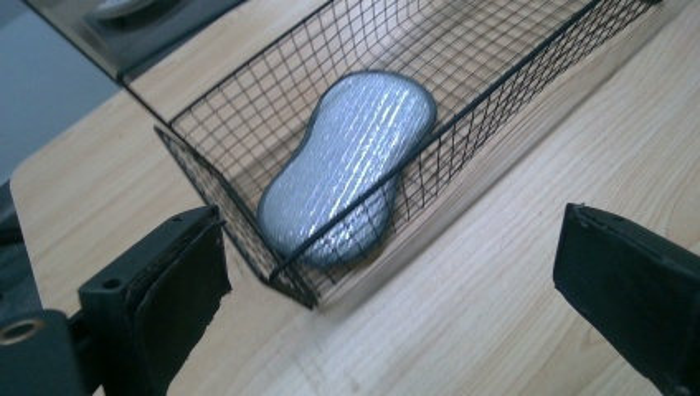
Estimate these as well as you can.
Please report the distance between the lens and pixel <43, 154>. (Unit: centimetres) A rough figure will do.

It's 39 cm away.

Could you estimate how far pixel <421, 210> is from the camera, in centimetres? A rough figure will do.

25 cm from the camera.

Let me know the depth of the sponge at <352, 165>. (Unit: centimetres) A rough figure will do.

Around 26 cm.

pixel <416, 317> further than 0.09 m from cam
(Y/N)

Y

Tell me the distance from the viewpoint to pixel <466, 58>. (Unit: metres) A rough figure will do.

Estimated at 0.31 m.

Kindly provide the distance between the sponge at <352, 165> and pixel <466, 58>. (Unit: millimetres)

About 144 mm apart.

